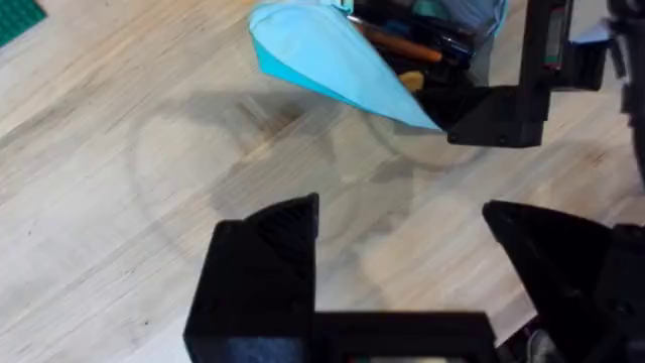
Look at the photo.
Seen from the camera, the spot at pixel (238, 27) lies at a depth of 35.0 cm.
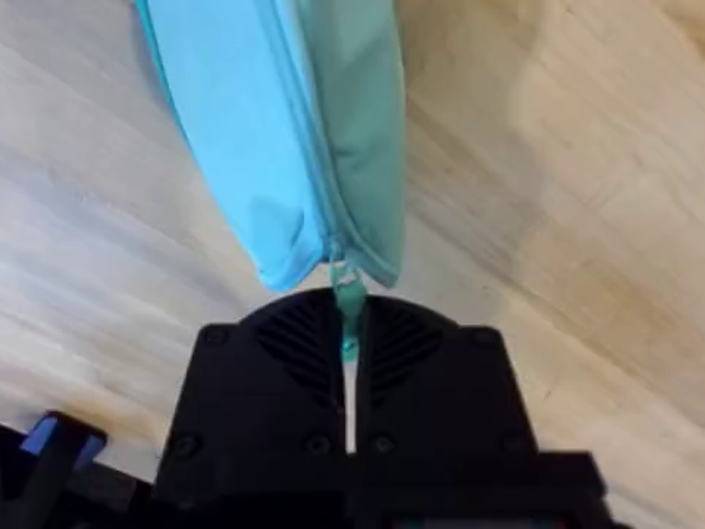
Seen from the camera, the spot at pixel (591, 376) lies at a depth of 34.9 cm.
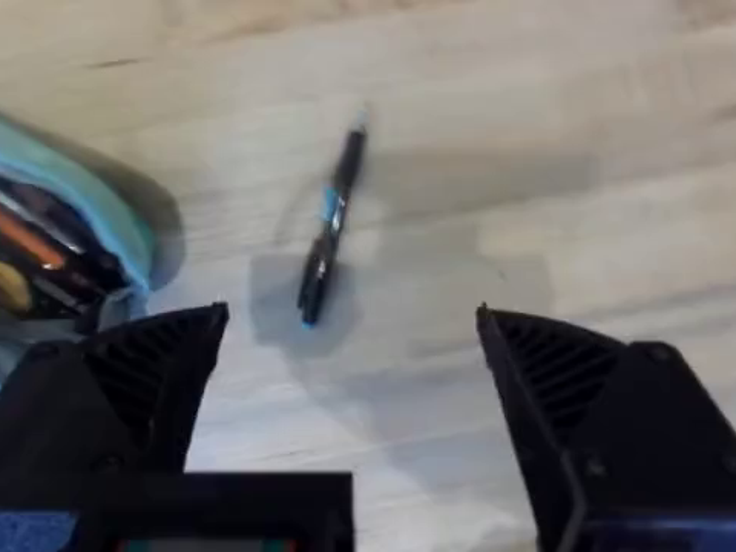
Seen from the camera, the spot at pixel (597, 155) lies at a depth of 36.6 cm.
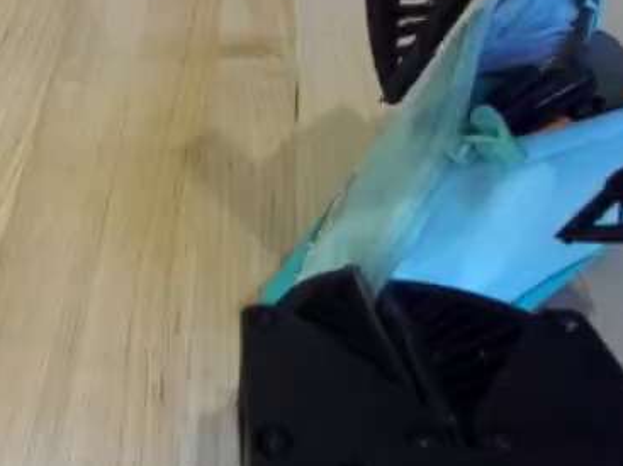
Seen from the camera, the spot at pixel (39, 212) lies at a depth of 28.4 cm.
